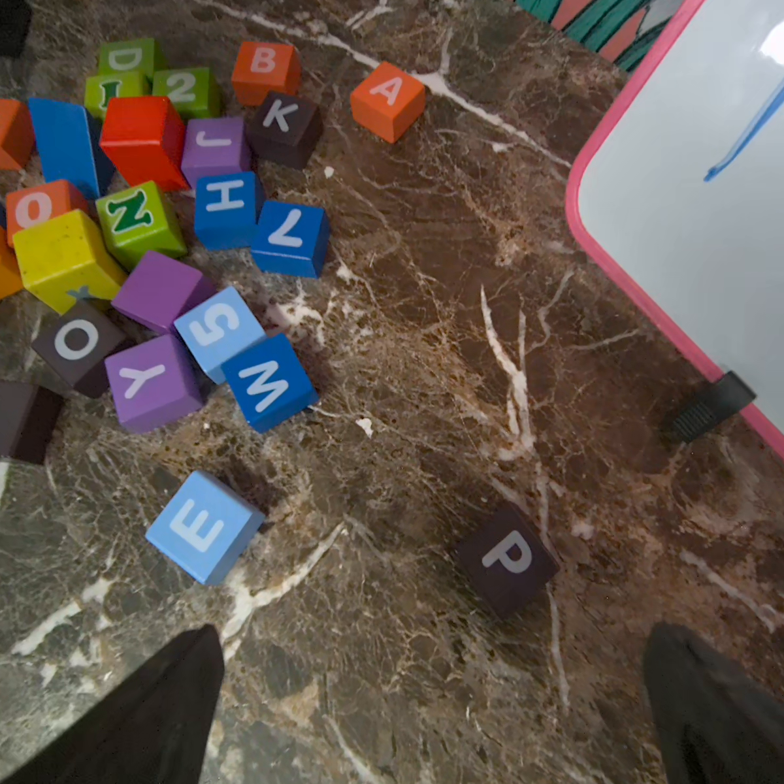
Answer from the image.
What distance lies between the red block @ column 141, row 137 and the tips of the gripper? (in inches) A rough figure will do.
Approx. 10 in
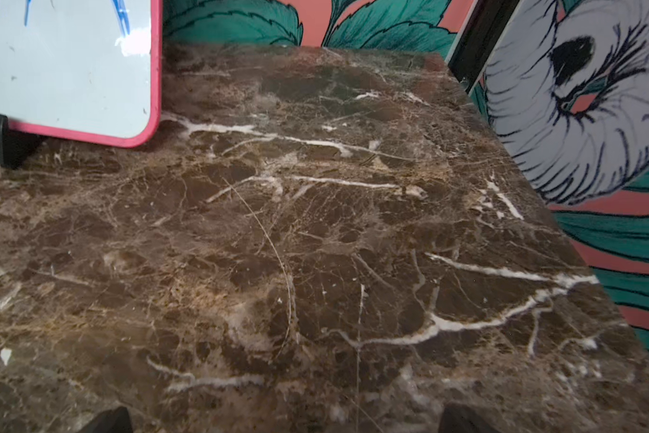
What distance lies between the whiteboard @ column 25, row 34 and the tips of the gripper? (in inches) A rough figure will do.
Approx. 10 in
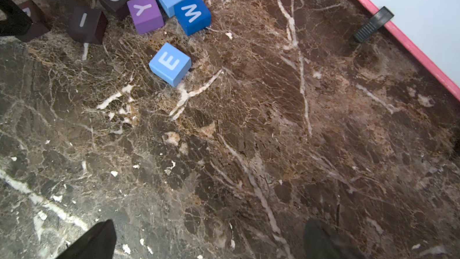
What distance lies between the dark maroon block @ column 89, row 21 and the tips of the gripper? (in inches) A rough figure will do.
Approx. 9 in
